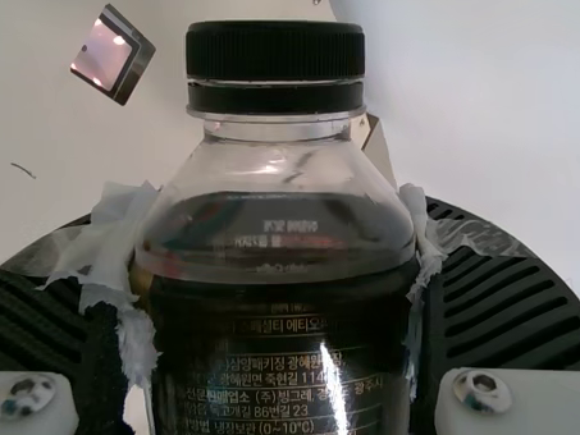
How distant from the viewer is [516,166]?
0.791m

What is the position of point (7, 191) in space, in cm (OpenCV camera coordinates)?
(-18.3, -1.7, 32.7)

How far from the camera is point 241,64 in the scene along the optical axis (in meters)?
0.092

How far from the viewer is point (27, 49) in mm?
293

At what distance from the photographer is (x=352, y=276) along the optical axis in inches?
3.54

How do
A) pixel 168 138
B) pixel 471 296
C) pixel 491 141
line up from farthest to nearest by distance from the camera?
1. pixel 491 141
2. pixel 168 138
3. pixel 471 296

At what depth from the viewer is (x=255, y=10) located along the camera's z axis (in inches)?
18.82

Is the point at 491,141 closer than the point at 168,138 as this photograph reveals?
No

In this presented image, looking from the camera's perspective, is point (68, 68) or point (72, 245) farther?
point (68, 68)

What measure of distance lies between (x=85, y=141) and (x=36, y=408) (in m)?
0.328

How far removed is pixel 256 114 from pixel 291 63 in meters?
0.012

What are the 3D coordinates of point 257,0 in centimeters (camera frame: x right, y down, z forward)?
(-3.1, -21.0, 47.3)

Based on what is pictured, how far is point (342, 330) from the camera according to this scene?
9.0 cm

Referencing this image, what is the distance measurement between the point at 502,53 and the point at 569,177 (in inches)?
11.12

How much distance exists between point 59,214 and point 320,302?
0.336m

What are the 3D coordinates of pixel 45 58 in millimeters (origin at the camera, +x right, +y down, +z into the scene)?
(-151, -98, 306)

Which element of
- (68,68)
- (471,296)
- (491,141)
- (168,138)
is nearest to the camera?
(471,296)

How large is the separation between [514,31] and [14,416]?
23.35 inches

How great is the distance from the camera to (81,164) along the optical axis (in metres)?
0.371

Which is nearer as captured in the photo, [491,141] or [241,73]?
[241,73]

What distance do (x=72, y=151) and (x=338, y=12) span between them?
0.428 meters

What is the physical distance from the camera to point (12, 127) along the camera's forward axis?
1.013 ft

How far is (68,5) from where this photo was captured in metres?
0.302
